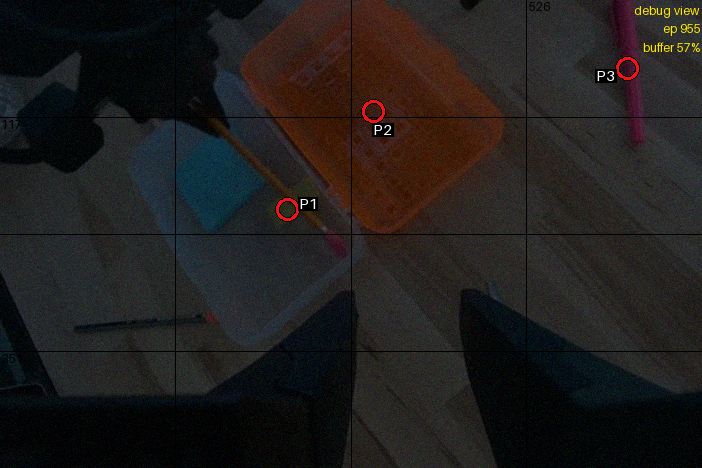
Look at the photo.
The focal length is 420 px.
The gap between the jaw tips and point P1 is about 278 millimeters.
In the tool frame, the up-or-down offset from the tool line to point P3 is 63 millimeters up.
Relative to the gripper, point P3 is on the right.
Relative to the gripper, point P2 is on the left.
